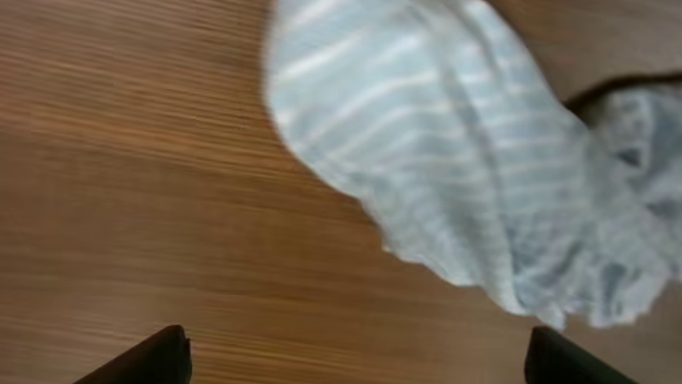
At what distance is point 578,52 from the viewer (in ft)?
0.521

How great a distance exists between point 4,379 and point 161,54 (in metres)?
0.276

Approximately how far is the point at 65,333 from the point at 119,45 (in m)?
0.197

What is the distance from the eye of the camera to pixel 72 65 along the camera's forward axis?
167 mm

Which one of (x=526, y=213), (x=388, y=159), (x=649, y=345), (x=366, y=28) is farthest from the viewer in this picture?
(x=649, y=345)

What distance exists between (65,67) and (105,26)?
0.026 metres

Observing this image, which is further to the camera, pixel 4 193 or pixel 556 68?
pixel 4 193

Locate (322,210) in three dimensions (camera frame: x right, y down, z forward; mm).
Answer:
(-9, 9, 206)

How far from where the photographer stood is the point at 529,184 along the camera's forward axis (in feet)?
0.477

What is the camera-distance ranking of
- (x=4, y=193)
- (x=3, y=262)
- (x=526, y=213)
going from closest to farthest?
(x=526, y=213), (x=4, y=193), (x=3, y=262)

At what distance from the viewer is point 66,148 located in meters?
0.189

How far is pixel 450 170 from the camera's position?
0.447 feet

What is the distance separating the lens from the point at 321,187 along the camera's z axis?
19.8 cm

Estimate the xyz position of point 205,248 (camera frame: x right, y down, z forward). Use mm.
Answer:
(-70, 29, 222)

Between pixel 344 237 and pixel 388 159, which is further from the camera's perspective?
pixel 344 237

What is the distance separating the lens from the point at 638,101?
0.168 metres

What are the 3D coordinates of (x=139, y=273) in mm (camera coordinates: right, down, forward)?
(-110, 45, 234)

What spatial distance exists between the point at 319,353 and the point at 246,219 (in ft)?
0.386

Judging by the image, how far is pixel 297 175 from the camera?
7.66 inches

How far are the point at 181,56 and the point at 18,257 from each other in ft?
0.501

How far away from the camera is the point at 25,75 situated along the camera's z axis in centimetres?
17.0

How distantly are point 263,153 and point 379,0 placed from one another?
9.8cm

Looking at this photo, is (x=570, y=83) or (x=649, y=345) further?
(x=649, y=345)
